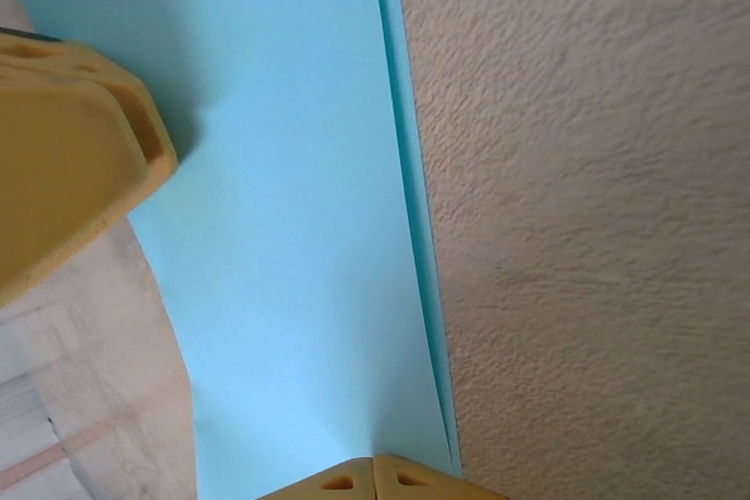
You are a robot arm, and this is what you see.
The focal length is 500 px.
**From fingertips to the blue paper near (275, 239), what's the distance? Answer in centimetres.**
4.9 centimetres

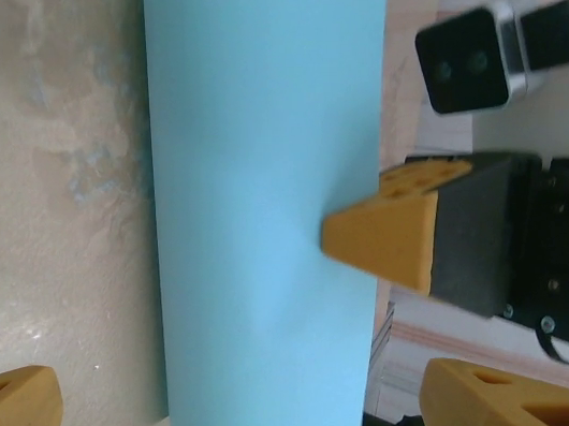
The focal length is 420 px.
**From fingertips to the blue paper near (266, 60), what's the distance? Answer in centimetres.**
9.3 centimetres

